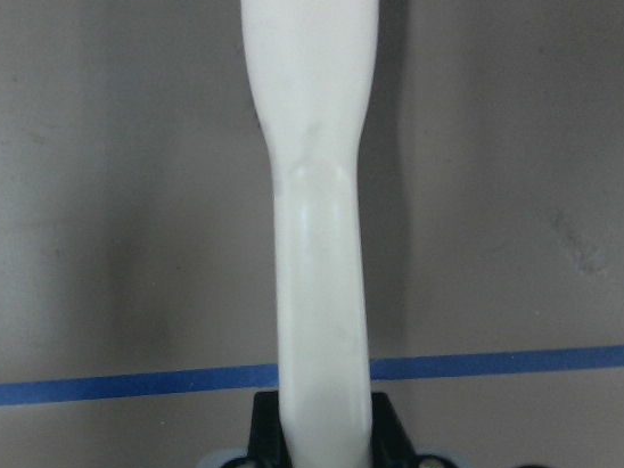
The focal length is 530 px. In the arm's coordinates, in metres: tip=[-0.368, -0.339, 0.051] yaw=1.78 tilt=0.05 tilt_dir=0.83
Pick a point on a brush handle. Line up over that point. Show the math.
Brush handle: at (317, 191)
Spot straight below the gripper: (320, 428)
Error right in the picture ≈ -0.001 m
Error up in the picture ≈ 0.072 m
Picture right, in the arm's axes = (cos(yaw), sin(yaw)) = (cos(1.78), sin(1.78)) = (-0.208, 0.978)
Picture up, in the arm's axes = (-sin(yaw), cos(yaw)) = (-0.978, -0.208)
Move = error right × picture right + error up × picture up = -0.001 × (-0.208, 0.978) + 0.072 × (-0.978, -0.208) = (-0.070, -0.016) m
New position = tip + move = (-0.368, -0.339) + (-0.070, -0.016) = (-0.438, -0.355) m
Distance to move = √((-0.070)² + (-0.016)²) = 0.072 m
Lined up to begin with (within 0.02 m)? 0.072 ≥ 0.02, so no
